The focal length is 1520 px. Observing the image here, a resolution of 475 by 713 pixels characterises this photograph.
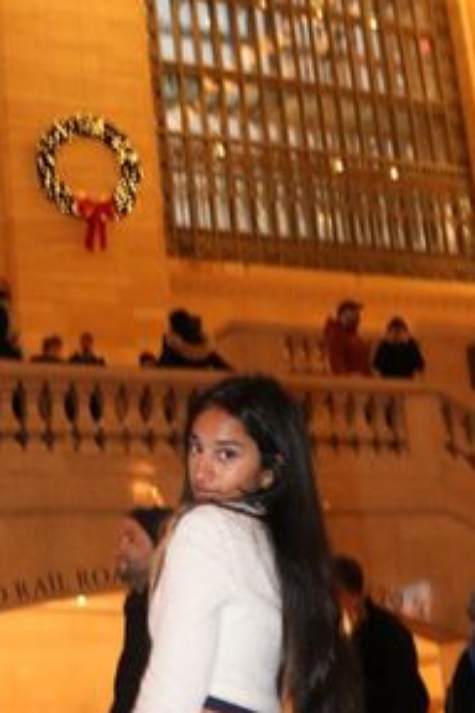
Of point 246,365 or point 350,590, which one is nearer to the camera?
point 350,590

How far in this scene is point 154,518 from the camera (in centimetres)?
358

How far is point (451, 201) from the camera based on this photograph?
21.1 metres

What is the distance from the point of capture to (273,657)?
100 inches

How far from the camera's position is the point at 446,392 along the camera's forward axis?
12.5 m

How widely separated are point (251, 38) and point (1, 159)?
4.53m

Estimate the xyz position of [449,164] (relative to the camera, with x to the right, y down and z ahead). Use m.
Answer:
(2.92, -2.65, 21.32)

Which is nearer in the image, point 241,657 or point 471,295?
point 241,657

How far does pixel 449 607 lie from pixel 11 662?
170 inches

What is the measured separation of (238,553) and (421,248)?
1824 cm

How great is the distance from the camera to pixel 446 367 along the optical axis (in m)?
14.5

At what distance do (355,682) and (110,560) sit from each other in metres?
8.40

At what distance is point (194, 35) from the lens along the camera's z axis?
65.6 ft

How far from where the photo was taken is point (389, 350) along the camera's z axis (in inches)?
525

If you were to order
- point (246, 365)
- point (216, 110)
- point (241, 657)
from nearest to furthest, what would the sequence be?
point (241, 657) < point (246, 365) < point (216, 110)

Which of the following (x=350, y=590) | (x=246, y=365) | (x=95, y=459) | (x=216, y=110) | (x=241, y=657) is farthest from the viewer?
(x=216, y=110)

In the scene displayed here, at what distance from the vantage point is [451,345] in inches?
575

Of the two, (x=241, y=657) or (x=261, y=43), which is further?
(x=261, y=43)

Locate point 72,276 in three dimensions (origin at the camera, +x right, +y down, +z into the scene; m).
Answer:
(-1.88, -0.92, 17.28)

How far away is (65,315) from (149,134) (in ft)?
9.23

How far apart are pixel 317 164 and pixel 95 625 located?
8.08 meters

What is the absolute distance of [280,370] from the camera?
12.9 metres

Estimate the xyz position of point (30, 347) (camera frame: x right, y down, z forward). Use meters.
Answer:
(-2.28, -0.10, 16.60)
